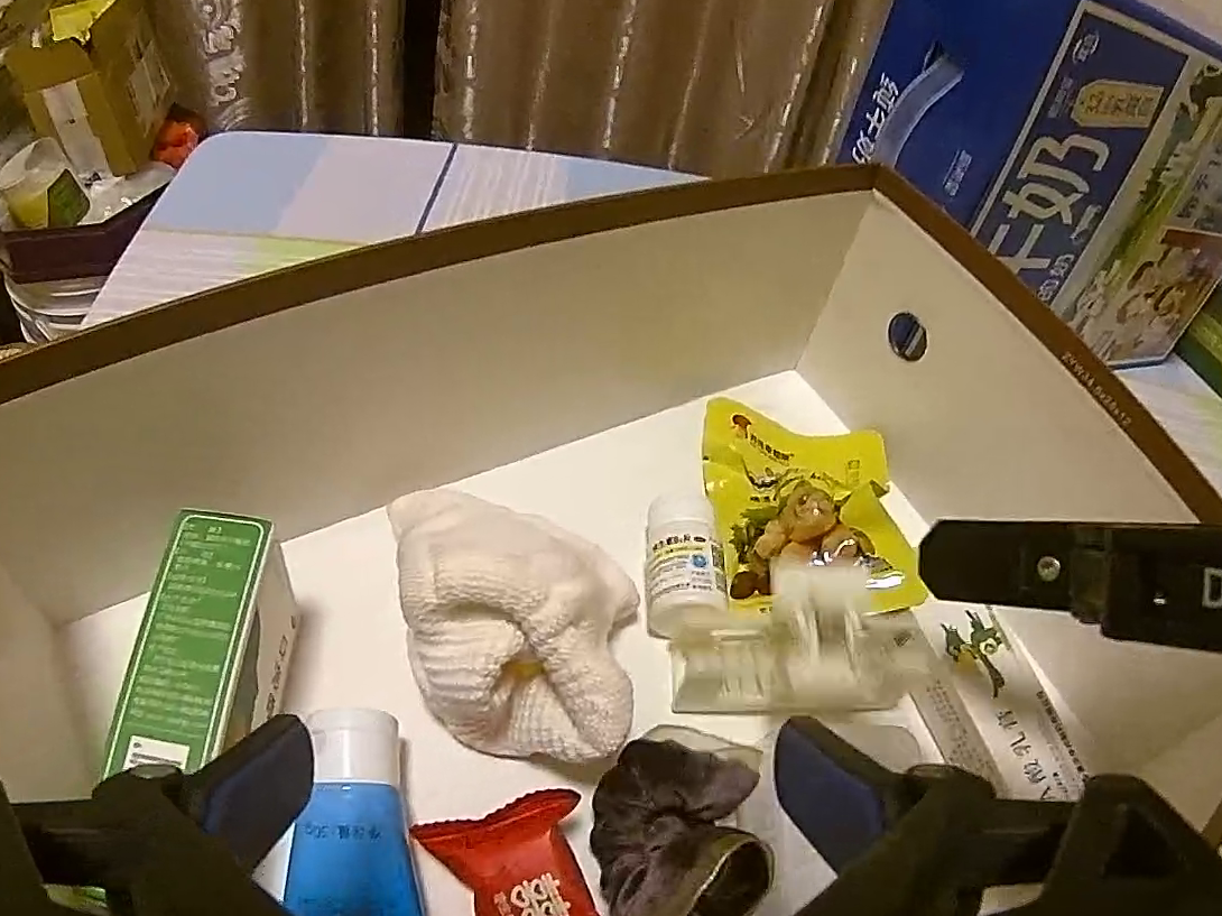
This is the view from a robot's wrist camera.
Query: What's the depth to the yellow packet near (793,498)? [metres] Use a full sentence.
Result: Along the camera's viewing axis, the yellow packet near (793,498) is 0.315 m out.
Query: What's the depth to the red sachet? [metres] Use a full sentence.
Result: Along the camera's viewing axis, the red sachet is 0.209 m out.
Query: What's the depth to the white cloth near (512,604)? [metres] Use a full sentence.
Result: Along the camera's viewing axis, the white cloth near (512,604) is 0.224 m out.
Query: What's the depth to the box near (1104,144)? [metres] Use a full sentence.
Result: Along the camera's viewing axis, the box near (1104,144) is 0.271 m out.
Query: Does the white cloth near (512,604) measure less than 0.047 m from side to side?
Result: no
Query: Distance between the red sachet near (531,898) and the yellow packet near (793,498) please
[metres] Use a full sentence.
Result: As the crow flies, the red sachet near (531,898) to the yellow packet near (793,498) is 0.183 m.
